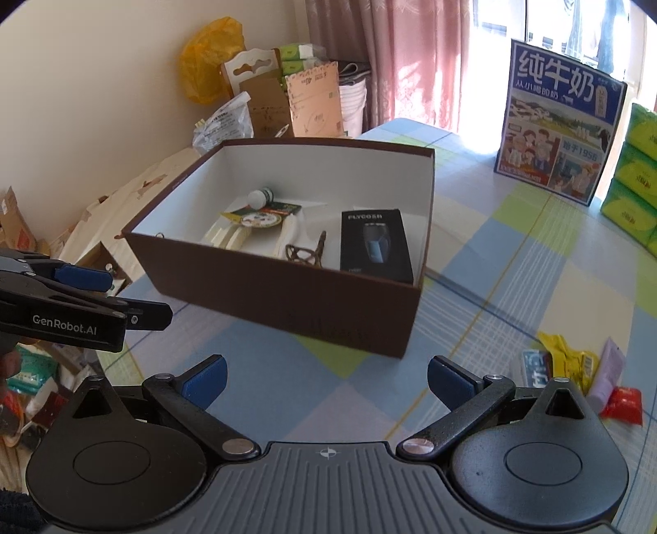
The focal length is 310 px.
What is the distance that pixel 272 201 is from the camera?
50.7cm

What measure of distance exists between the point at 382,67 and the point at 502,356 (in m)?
1.59

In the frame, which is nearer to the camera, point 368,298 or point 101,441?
point 101,441

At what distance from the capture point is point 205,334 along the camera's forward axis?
1.123 feet

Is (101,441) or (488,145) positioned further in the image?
(488,145)

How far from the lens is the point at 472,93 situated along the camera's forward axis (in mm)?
1166

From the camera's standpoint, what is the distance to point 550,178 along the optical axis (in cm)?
45.6

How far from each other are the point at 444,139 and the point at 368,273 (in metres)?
0.50

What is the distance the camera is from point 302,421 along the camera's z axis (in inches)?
10.56

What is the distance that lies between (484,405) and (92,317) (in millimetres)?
177

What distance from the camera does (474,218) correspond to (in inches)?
17.22

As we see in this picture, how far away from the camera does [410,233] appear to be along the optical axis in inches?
16.63

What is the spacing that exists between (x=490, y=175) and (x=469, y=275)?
288 millimetres

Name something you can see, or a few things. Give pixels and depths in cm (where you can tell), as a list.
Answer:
- small white bottle (260, 198): 46.5 cm
- blue milk carton box (559, 123): 37.3 cm
- black shaver carton (374, 242): 35.4 cm
- brown box (288, 304): 29.0 cm
- yellow sachet (569, 357): 24.6 cm
- pink tube (608, 376)

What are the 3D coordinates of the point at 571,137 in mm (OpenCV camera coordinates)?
(432, -262, 373)

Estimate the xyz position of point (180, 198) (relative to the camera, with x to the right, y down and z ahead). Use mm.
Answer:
(-215, -124, 392)

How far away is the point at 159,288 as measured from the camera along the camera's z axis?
0.38 metres

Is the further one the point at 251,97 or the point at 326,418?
the point at 251,97
